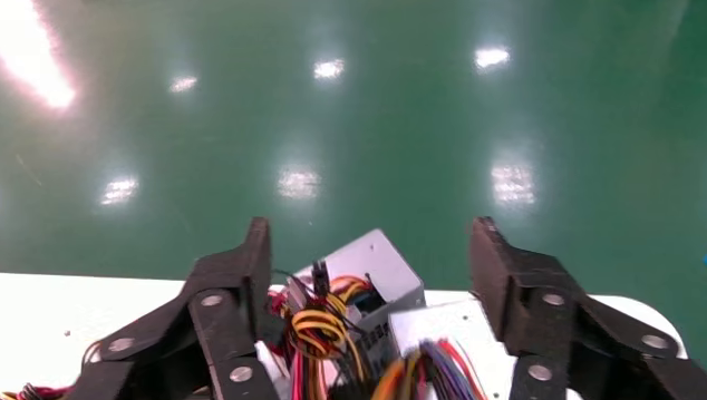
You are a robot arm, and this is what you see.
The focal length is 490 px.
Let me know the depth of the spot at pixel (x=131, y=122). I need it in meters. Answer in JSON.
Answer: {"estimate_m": 2.02}
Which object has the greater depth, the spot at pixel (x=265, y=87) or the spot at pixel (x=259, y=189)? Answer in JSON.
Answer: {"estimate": "spot at pixel (x=265, y=87)"}
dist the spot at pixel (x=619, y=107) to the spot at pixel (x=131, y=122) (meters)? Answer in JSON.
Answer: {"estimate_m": 1.92}
